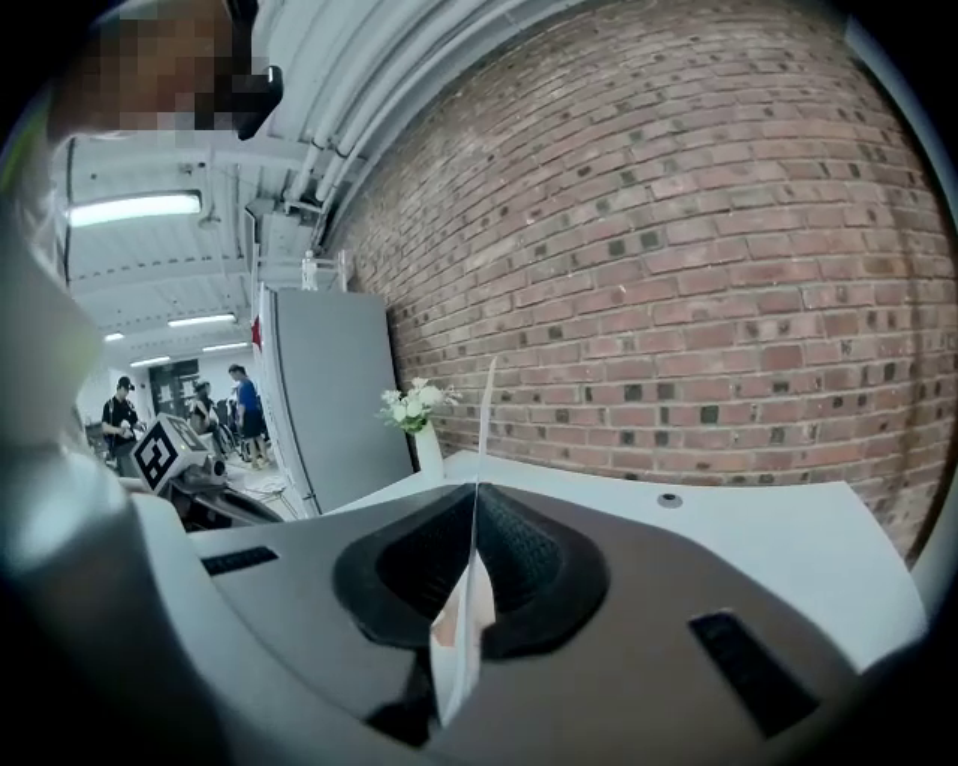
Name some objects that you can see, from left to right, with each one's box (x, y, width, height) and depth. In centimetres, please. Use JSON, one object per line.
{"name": "white flower bouquet", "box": [380, 379, 81, 55], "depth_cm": 56.8}
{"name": "white flower vase", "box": [415, 422, 30, 61], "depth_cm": 65.6}

